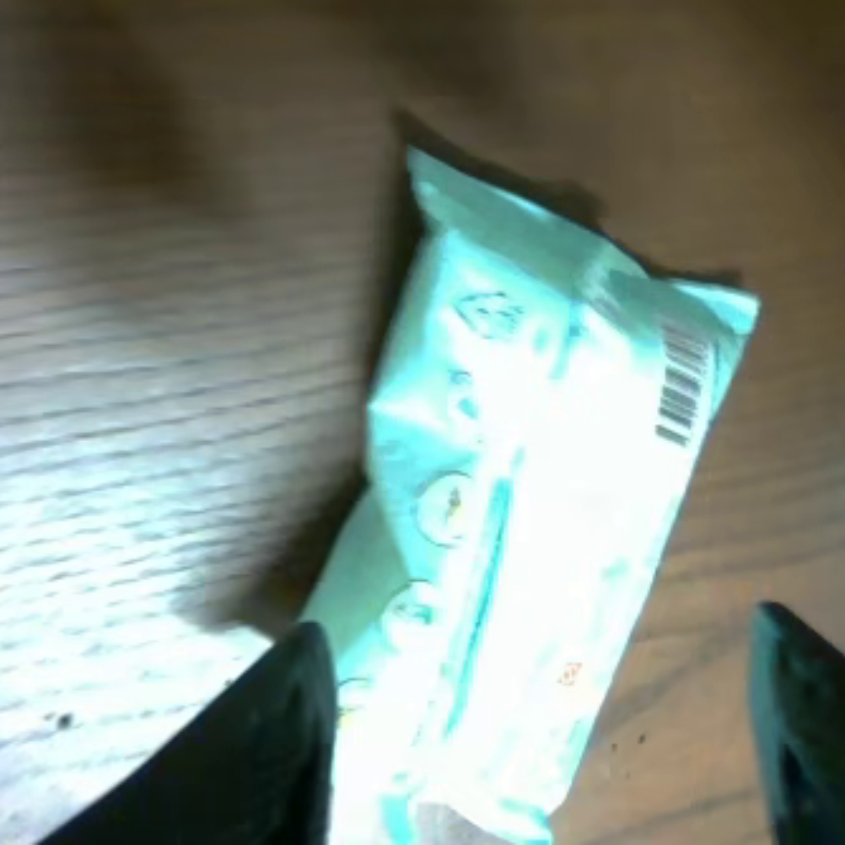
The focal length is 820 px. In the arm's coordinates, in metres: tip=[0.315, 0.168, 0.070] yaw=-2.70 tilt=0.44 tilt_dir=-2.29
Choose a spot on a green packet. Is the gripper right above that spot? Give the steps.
Green packet: at (560, 355)
Where the gripper would land: (402, 517)
Error right in the image ~ 0.029 m
Error up in the image ~ 0.027 m
Image right, in the arm's axes = (cos(yaw), sin(yaw)) = (cos(-2.70), sin(-2.70)) = (-0.904, -0.427)
Image up, in the arm's axes = (-sin(yaw), cos(yaw)) = (0.427, -0.904)
Move = error right * image right + error up * image up = 0.029 * (-0.904, -0.427) + 0.027 * (0.427, -0.904) = (-0.015, -0.037) m
Goal = tip + move = (0.315, 0.168) + (-0.015, -0.037) = (0.300, 0.131) m
Distance to move = sqrt((-0.015)**2 + (-0.037)**2) = 0.040 m
Lined up (within 0.02 m)? 0.040 >= 0.02, so no
